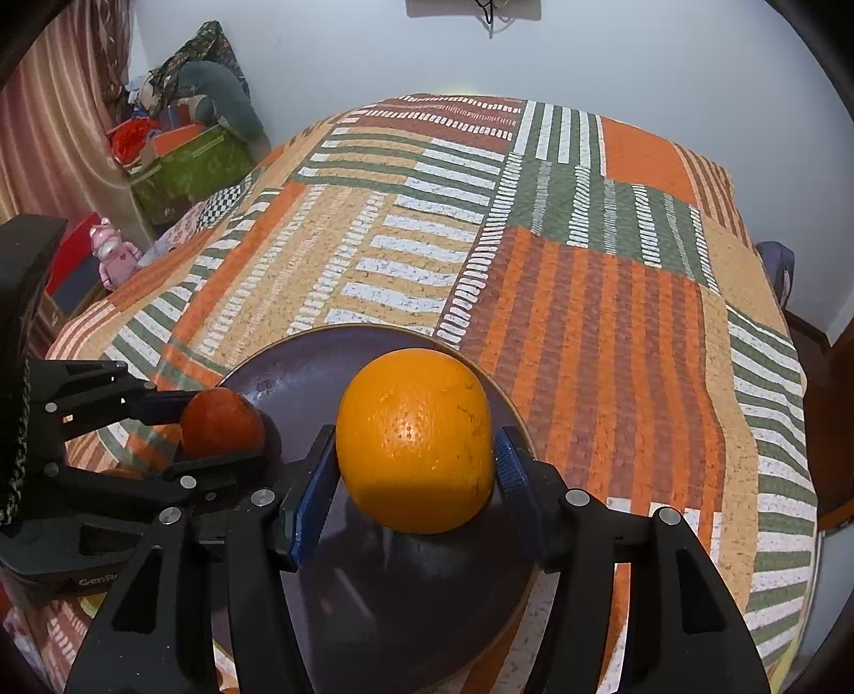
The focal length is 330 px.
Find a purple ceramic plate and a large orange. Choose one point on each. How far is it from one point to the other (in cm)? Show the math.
Purple ceramic plate: at (389, 613), depth ~ 10.5 cm
Large orange: at (413, 434), depth ~ 9.0 cm
Offset in the image plane ~ 8.5 cm
Depth offset = 10.5 - 9.0 = 1.5 cm
Straight-line distance = sqrt(offset in the image plane**2 + depth offset**2) = sqrt(8.5**2 + 1.5**2) = 8.6 cm
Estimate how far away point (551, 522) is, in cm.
6.5
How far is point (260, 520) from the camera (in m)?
0.064
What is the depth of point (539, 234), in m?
0.233
